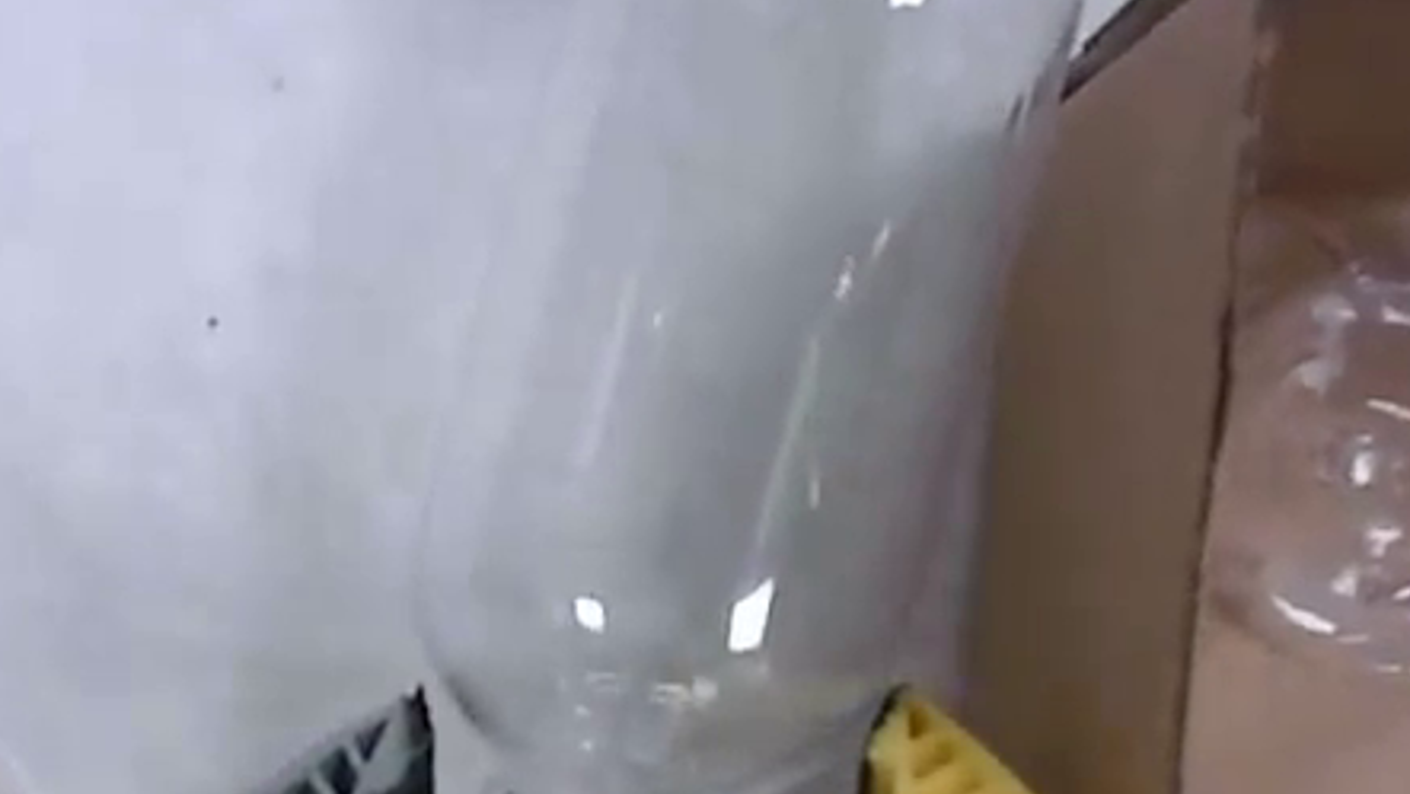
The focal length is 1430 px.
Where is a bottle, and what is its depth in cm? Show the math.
Pixel: (719, 397)
Edges: (494, 271), (974, 402)
Apparent size = sqrt((974 - 494)**2 + (402 - 271)**2) = 498 px
Physical size ~ 5.2 cm
Distance = focal length * physical size / apparent size = 1430 * 5.2 / 498 = 14.9 cm
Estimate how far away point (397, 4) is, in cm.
15.0
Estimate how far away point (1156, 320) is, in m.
0.114
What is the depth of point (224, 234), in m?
0.147
